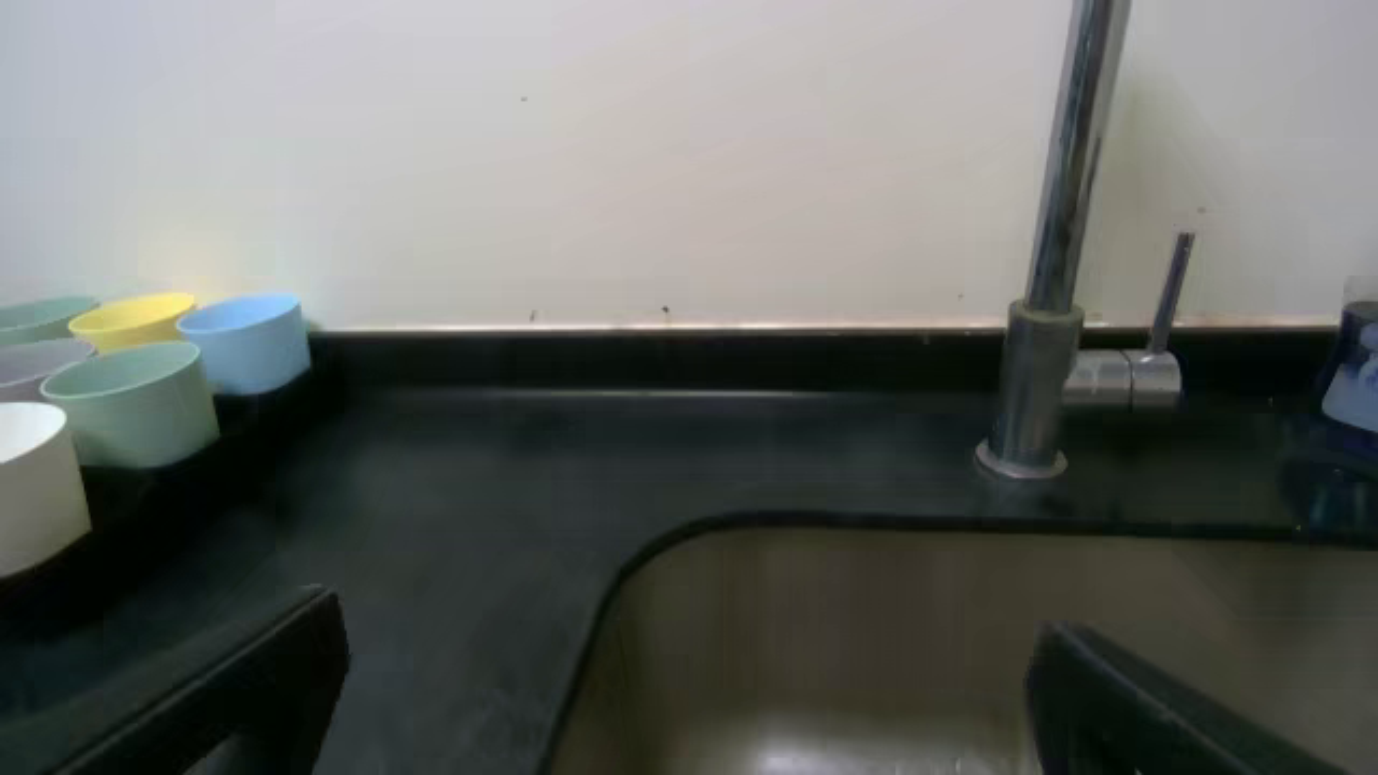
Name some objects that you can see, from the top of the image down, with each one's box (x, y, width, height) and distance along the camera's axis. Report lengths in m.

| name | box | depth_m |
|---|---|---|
| chrome faucet | [975, 0, 220, 478] | 0.376 |
| clear bottle | [1318, 276, 60, 157] | 0.412 |
| yellow cup | [69, 293, 127, 60] | 0.513 |
| blue cup | [177, 293, 133, 103] | 0.468 |
| green cup | [41, 342, 179, 127] | 0.386 |
| black tray | [0, 362, 342, 269] | 0.364 |
| metal sink | [551, 530, 827, 245] | 0.371 |

